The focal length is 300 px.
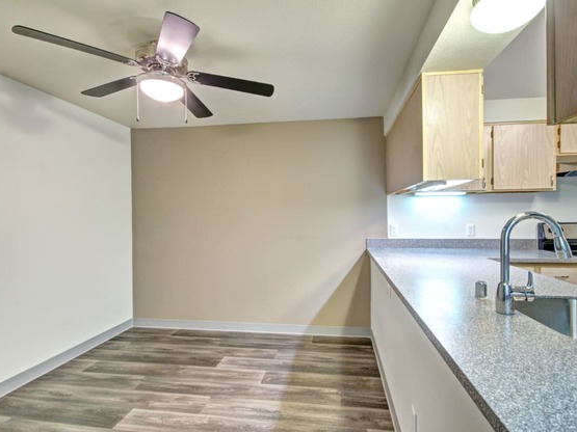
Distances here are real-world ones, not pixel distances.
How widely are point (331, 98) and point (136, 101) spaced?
70.8 inches

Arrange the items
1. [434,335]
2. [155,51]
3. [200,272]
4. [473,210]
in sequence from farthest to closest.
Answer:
[200,272], [473,210], [155,51], [434,335]

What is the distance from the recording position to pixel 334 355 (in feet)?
9.47

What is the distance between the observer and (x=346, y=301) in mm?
3378

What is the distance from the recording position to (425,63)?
175 centimetres

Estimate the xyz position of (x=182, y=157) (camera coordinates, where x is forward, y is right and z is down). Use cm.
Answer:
(364, -126, -70)

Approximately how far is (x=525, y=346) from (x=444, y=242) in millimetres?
2401

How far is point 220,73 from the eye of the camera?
91.5 inches

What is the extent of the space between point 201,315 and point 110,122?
95.5 inches

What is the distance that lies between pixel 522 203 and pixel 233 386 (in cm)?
319

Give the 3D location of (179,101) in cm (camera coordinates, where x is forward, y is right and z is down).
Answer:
(279, -99, -105)

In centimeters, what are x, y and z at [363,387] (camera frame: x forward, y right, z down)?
(233, 58, 133)

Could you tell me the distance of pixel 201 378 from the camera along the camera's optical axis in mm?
2526

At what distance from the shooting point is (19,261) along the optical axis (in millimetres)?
2454

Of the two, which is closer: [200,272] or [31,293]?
[31,293]

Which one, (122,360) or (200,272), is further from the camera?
(200,272)

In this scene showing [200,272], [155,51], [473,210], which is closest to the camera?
[155,51]

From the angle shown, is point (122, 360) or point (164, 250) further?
point (164, 250)

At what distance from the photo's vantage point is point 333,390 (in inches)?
91.0

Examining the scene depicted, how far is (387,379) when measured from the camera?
2154mm

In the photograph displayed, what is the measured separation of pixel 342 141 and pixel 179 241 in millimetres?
2238

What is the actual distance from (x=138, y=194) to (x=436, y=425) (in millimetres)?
3671

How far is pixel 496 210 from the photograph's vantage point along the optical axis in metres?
3.03
